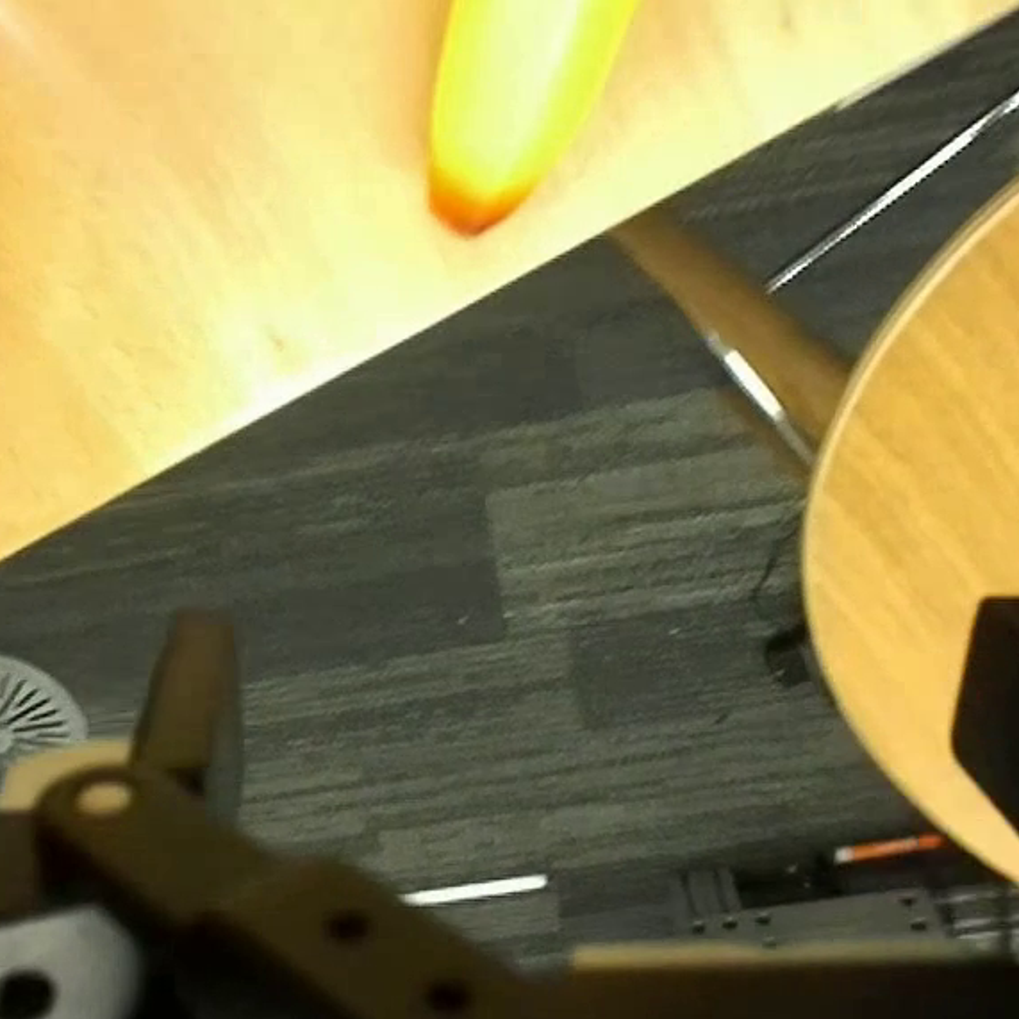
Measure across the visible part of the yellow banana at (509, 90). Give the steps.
Real span: about 3.5 cm
Edge pixels: (435, 74), (592, 109)
Apparent span = sqrt((592 - 435)^2 + (109 - 74)^2) = 161 px
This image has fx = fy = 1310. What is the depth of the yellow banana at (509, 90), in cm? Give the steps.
Depth = focal length * real span / apparent span = 1310 * 3.5 / 161 = 28.5 cm
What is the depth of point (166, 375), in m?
0.341
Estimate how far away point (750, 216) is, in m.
1.218
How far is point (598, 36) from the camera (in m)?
0.270
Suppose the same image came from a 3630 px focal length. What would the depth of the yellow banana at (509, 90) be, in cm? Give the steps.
Depth = focal length * real span / apparent span = 3630 * 3.5 / 161 = 78.9 cm
